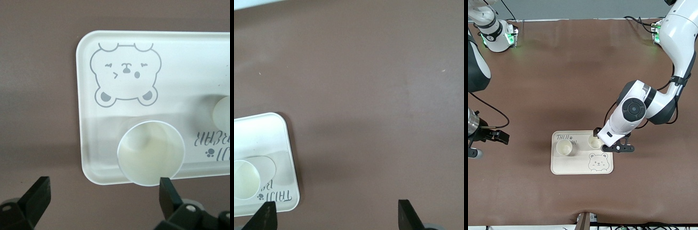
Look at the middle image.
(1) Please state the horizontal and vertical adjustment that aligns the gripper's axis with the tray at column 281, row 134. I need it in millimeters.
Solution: left by 138; up by 15
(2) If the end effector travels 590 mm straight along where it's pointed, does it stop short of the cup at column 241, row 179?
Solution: No.
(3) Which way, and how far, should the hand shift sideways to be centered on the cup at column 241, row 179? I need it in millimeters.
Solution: left by 210
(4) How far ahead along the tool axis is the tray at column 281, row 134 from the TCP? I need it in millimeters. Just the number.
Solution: 288
